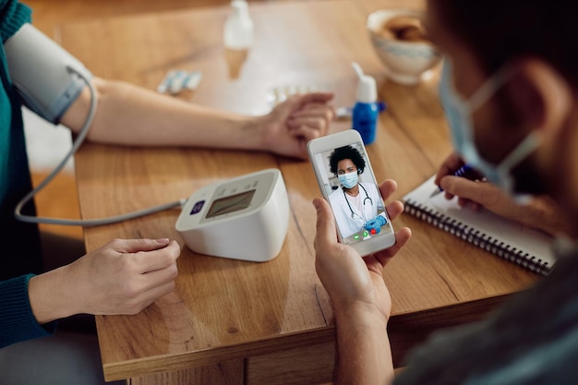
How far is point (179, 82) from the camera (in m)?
1.39
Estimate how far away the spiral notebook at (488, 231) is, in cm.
103.4
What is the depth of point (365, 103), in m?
1.21
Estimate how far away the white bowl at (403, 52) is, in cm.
138.0
